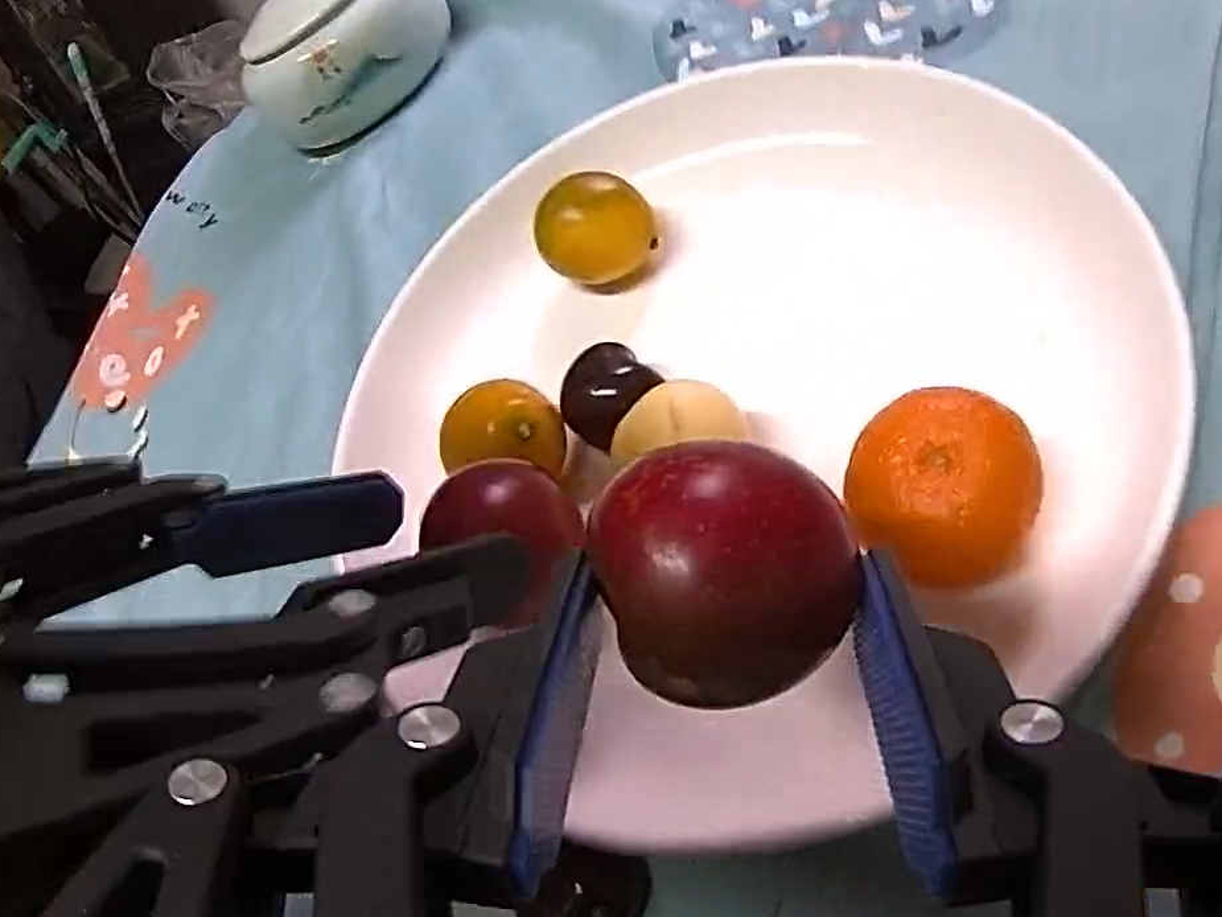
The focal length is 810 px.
Of the red fruit at 723,555 and the white plate at 869,227, the one farther from the camera is the white plate.
To grasp the red fruit at 723,555, the gripper must open about 3.5 cm.
The red fruit at 723,555 lies at a distance from the white plate at 869,227 of about 17.7 cm.
